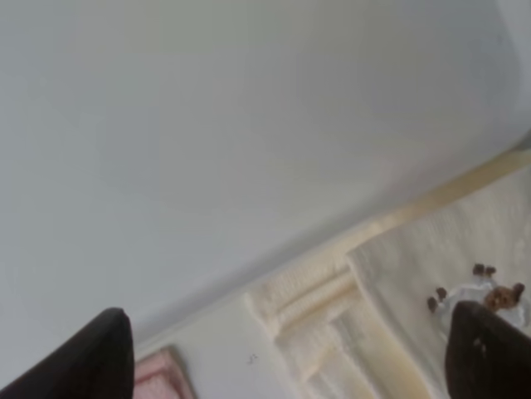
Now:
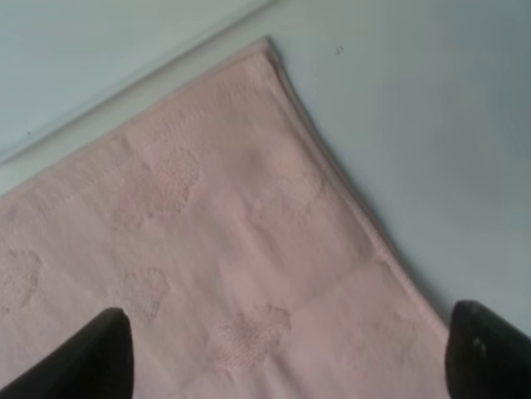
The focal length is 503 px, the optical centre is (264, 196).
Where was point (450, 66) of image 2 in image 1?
[358, 371]
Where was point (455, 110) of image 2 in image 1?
out of view
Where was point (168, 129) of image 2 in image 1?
out of view
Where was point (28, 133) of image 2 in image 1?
out of view
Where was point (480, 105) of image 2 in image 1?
out of view
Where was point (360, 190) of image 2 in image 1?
out of view
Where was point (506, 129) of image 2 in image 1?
out of view
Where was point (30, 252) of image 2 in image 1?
out of view
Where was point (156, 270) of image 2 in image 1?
out of view
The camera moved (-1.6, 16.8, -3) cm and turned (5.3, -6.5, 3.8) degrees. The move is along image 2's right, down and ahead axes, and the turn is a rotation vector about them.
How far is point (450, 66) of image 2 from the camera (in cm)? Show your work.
In image 1: (358, 371)
Lens distortion: small
Without the rotation = (358, 371) rotated by (-5.3, 6.5, -3.8) degrees = (437, 422)
Disparity in y = 422 - 66 = 356 px
Pixels from centre = 422 - 196 = 226 px
Depth = (focal length · move down - pixels from centre · move ahead) / disparity = (503 · 16.8 - 226 · (-3)) / 356 = (8450.4 - (-678)) / 356 = 9128.4 / 356 = 25.6 cm
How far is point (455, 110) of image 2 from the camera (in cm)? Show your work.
In image 1: out of view, so can't triangulate
Depth by eye ≈ 25.9 cm
